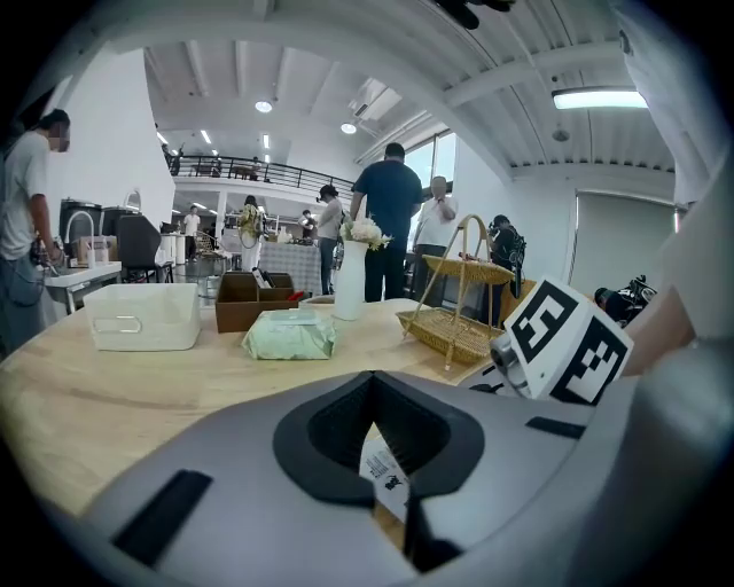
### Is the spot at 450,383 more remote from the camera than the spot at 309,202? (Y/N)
N

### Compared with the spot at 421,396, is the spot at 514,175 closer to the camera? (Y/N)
N

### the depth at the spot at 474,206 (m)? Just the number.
2.81

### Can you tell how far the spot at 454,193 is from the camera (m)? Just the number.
3.08

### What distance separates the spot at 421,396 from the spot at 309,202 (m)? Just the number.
6.10

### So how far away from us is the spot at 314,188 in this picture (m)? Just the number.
5.06

